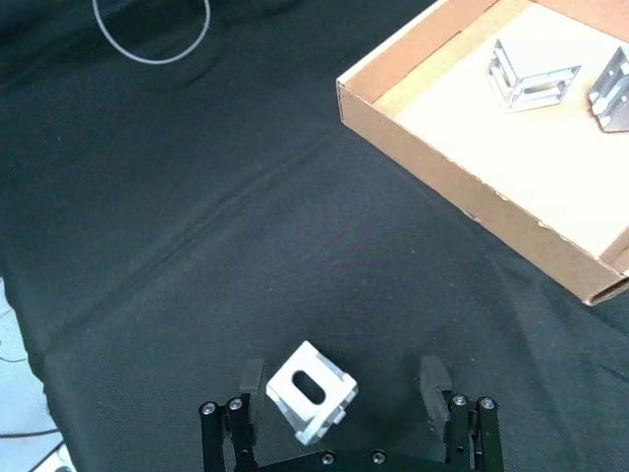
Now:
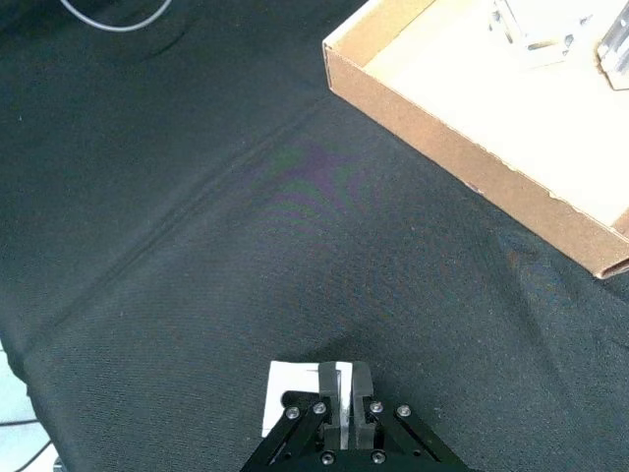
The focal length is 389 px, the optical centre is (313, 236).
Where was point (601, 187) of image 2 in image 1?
[591, 220]
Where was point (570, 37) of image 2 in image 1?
[562, 83]
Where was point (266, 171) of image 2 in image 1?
[280, 194]
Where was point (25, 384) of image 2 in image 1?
[42, 383]
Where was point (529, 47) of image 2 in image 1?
[525, 91]
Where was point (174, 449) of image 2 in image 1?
[179, 449]
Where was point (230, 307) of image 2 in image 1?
[239, 317]
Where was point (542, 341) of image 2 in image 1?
[532, 362]
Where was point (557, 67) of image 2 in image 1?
[551, 110]
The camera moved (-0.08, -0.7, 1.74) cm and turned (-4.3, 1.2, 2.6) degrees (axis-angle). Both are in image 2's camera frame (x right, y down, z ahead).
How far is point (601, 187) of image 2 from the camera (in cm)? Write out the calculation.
Match in image 1: (591, 220)
Lens distortion: small
Corrected for the turn = (591, 220) rotated by (4.3, -1.2, -2.6) degrees = (579, 179)
Parallax in x = 579 - 601 = -22 px
Pixels from centre = 579 - 313 = 266 px
Depth = (focal length * move right - pixels from centre * move ahead) / parallax = (389 * (-0.08) - 266 * 1.74) / (-22) = (-31.12 - 462.84) / (-22) = -493.96 / (-22) = 22.5 cm
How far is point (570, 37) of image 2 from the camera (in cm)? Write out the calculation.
Match in image 1: (562, 83)
Lens distortion: small
Corrected for the turn = (562, 83) rotated by (4.3, -1.2, -2.6) degrees = (551, 39)
Parallax in x = 551 - 570 = -19 px
Pixels from centre = 551 - 313 = 238 px
Depth = (focal length * move right - pixels from centre * move ahead) / parallax = (389 * (-0.08) - 238 * 1.74) / (-19) = (-31.12 - 414.12) / (-19) = -445.24 / (-19) = 23.4 cm
